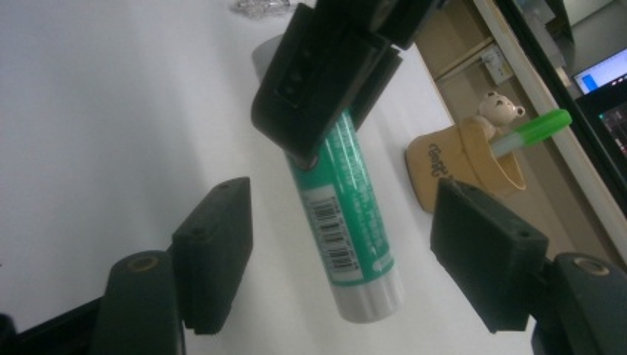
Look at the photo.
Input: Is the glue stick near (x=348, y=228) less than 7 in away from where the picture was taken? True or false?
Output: true
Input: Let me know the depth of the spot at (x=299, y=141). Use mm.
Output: 92 mm
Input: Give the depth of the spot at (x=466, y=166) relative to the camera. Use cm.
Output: 26.8 cm
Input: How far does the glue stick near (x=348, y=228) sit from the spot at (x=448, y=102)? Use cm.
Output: 167.5 cm
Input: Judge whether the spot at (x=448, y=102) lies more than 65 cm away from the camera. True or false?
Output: true
